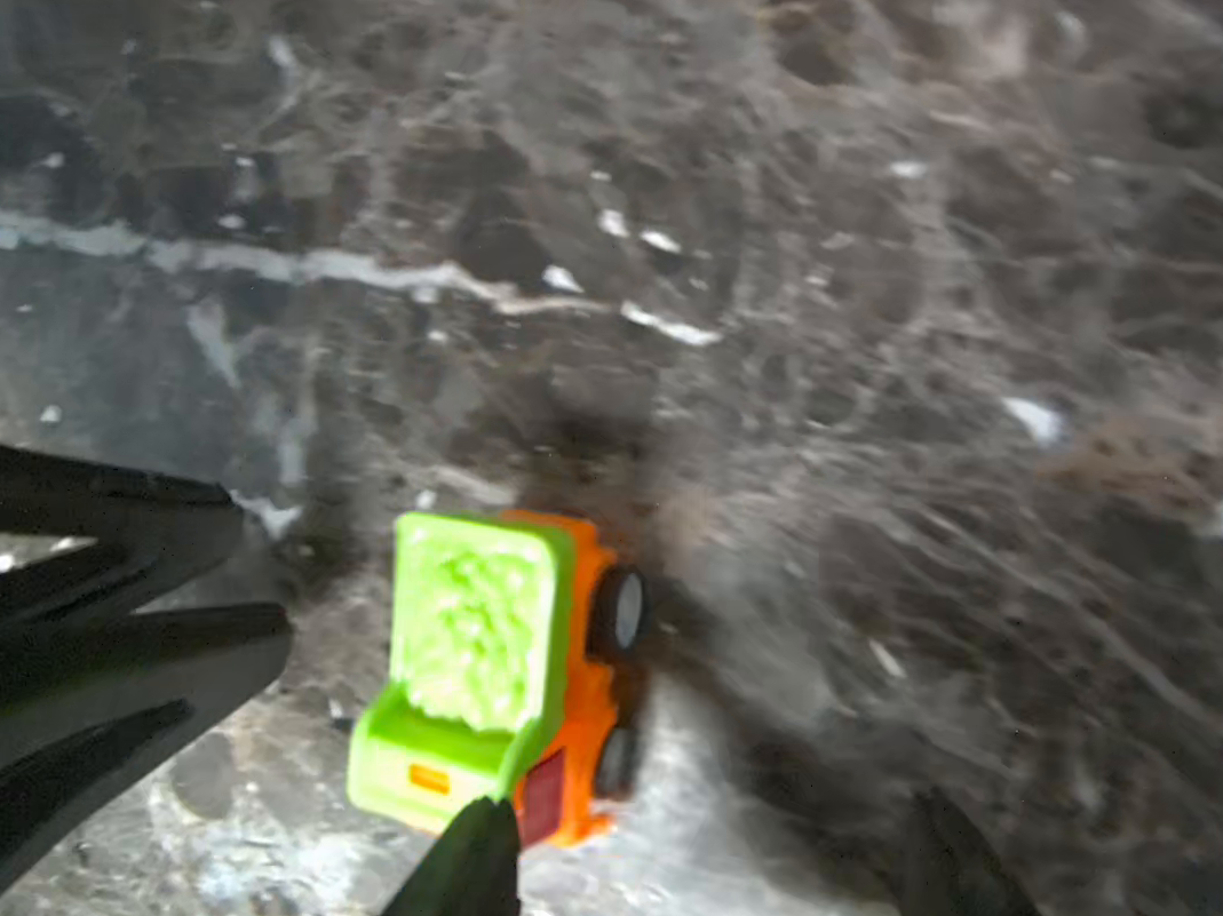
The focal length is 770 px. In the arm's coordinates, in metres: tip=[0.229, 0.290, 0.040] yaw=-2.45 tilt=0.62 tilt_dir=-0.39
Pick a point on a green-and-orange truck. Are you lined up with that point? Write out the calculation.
Green-and-orange truck: pixel (487, 672)
Going straight down, the gripper lands at: (760, 743)
Gap right in the picture ≈ -0.031 m
Gap up in the picture ≈ 0.015 m
Picture right, in the arm's axes = (cos(yaw), sin(yaw)) = (cos(-2.45), sin(-2.45)) = (-0.770, -0.638)
Picture up, in the arm's axes = (-sin(yaw), cos(yaw)) = (0.638, -0.770)
Move = gap right · picture right + gap up · picture up = -0.031 · (-0.770, -0.638) + 0.015 · (0.638, -0.770) = (0.033, 0.008) m
Target = tip + move = (0.229, 0.290) + (0.033, 0.008) = (0.262, 0.298) m
Distance to move = √(0.033² + 0.008²) = 0.034 m
Lined up (within 0.02 m)? 0.034 ≥ 0.02, so no
